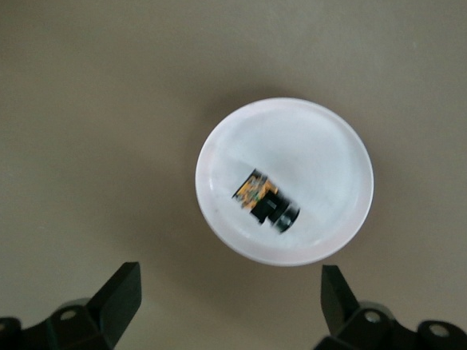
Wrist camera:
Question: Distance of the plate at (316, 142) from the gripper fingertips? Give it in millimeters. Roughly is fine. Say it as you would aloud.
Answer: One hundred eighty-five millimetres

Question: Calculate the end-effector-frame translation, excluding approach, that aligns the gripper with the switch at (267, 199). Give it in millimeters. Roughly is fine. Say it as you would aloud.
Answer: Right by twenty-five millimetres and up by two millimetres

